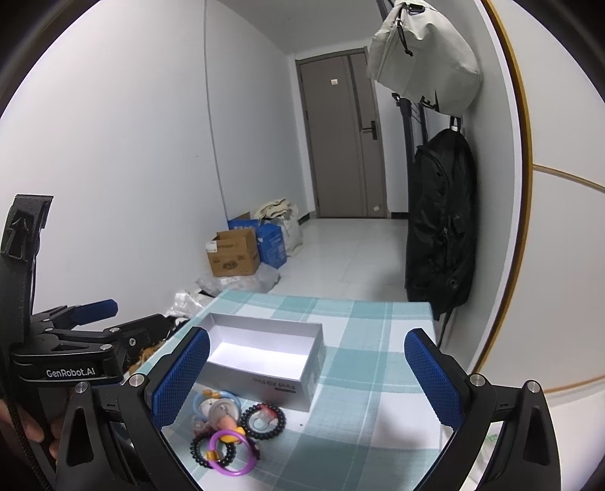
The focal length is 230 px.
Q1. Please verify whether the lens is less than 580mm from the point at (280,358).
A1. Yes.

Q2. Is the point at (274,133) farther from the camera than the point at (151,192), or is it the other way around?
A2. Probably the point at (274,133).

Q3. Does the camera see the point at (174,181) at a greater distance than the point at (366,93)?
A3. No.

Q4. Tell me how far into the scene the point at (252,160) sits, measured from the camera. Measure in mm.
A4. Somewhere near 1670mm.

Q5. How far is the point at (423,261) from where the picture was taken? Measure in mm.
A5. Depth: 495mm.

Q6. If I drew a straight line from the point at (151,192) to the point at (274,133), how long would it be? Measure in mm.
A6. That's roughly 1412mm.

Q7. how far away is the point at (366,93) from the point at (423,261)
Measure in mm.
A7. Roughly 2342mm.

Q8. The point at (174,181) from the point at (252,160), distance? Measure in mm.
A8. Somewhere around 780mm.

